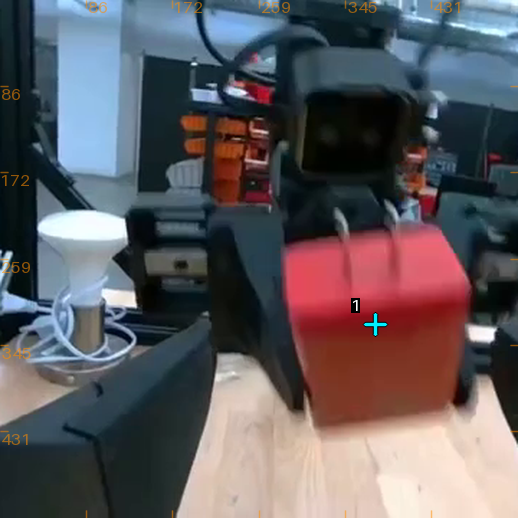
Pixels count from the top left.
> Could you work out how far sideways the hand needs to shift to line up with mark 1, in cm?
0.6 centimeters to the right
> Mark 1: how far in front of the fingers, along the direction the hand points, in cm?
0.6 centimeters
